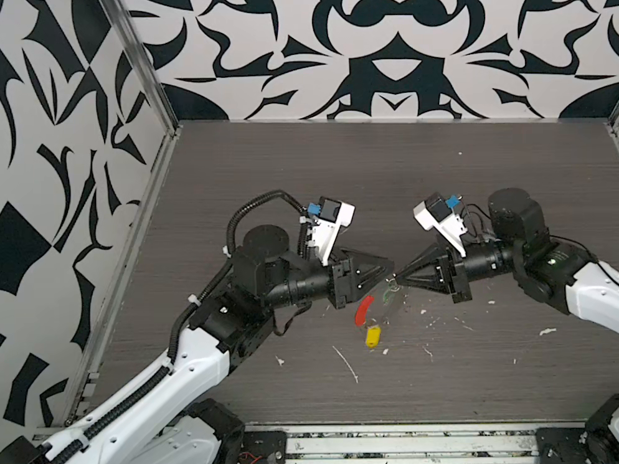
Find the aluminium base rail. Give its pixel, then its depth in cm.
(310, 449), 76.6 cm
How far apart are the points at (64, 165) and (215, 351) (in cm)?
55.5
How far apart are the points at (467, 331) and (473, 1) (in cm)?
68.1
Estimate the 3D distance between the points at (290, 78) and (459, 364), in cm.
75.0
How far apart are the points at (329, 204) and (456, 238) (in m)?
0.188
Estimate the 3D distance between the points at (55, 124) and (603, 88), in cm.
120.7
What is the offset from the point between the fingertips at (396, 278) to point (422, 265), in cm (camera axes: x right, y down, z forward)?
3.6, -2.5, -2.1
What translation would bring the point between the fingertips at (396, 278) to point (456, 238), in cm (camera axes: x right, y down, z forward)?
8.4, -6.3, -2.3
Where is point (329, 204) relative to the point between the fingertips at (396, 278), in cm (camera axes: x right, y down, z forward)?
-9.5, -11.4, -4.9
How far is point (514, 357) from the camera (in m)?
0.849
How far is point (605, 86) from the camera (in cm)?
119.4
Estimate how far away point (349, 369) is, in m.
0.843
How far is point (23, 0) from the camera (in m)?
0.764
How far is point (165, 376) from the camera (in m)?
0.494
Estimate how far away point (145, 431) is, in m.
0.473
